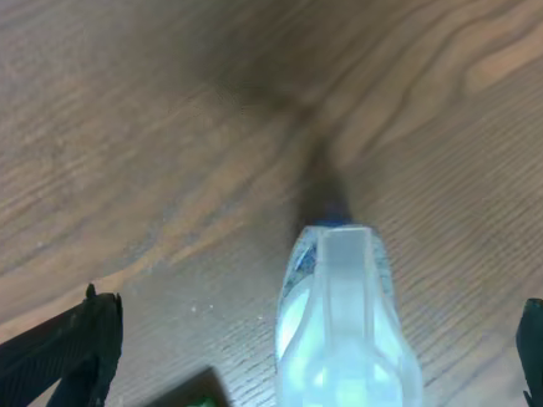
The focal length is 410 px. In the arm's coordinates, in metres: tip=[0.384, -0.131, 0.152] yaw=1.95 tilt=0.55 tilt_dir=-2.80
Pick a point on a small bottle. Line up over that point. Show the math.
Small bottle: pixel (349, 365)
Spot straight below the gripper: (318, 329)
Error right in the image ≈ 0.007 m
Error up in the image ≈ -0.007 m
Image right, in the arm's axes = (cos(yaw), sin(yaw)) = (cos(1.95), sin(1.95)) = (-0.370, 0.929)
Image up, in the arm's axes = (-sin(yaw), cos(yaw)) = (-0.929, -0.370)
Move = error right · image right + error up · image up = 0.007 · (-0.370, 0.929) + (-0.007) · (-0.929, -0.370) = (0.004, 0.009) m
Target = tip + move = (0.384, -0.131) + (0.004, 0.009) = (0.388, -0.122) m
Distance to move = √(0.004² + 0.009²) = 0.010 m
Lined up before the move (within 0.02 m)? 0.010 < 0.02, so yes
